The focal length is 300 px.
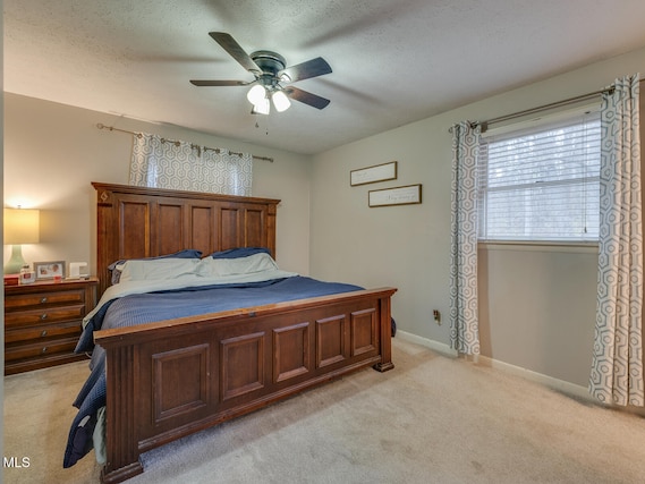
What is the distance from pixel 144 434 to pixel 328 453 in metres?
0.98

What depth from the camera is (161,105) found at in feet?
10.2

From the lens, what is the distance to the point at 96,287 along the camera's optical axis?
10.6ft

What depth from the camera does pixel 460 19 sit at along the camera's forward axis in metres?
1.78

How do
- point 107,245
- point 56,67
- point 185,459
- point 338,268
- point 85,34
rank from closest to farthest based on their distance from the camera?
point 185,459
point 85,34
point 56,67
point 107,245
point 338,268

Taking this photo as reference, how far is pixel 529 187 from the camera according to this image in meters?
2.55

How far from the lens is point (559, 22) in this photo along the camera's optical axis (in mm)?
1765

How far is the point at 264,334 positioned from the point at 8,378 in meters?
2.34

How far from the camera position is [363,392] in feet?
7.60

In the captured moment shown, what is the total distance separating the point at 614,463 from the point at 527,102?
260 centimetres

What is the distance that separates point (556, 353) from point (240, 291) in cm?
268

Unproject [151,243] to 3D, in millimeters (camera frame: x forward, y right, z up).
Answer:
(3515, -1941, -13)

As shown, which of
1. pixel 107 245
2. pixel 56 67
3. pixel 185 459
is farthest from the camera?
pixel 107 245

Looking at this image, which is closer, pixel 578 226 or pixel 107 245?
pixel 578 226

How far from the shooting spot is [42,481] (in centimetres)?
153

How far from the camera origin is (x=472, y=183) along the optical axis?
278 cm

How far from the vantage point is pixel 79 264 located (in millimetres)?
3190

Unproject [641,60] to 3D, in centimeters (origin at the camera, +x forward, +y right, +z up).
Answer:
(201, 221, 125)

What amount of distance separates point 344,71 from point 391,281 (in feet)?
7.81

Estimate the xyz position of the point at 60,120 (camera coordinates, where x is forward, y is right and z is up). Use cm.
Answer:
(315, -263, 122)

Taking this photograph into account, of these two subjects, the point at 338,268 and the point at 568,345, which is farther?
the point at 338,268

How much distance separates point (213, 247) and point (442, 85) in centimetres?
312
